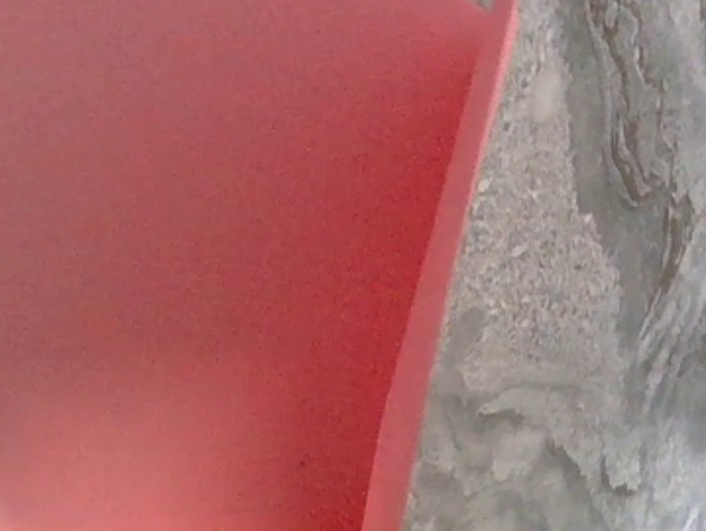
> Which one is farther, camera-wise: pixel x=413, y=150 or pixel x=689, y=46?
pixel x=689, y=46
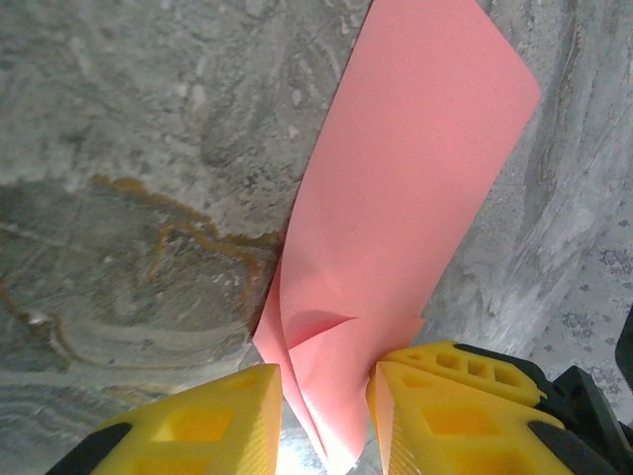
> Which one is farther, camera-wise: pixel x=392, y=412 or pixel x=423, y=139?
pixel x=423, y=139
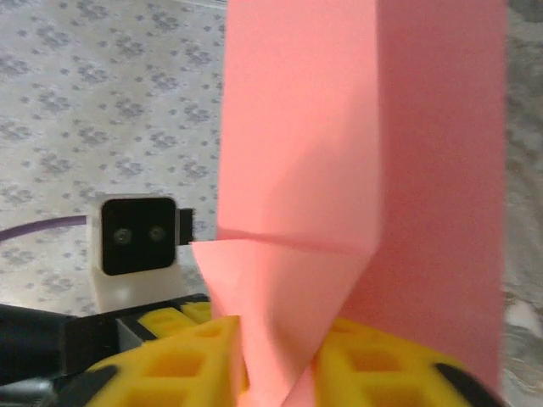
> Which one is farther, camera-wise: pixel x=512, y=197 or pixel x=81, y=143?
pixel x=81, y=143
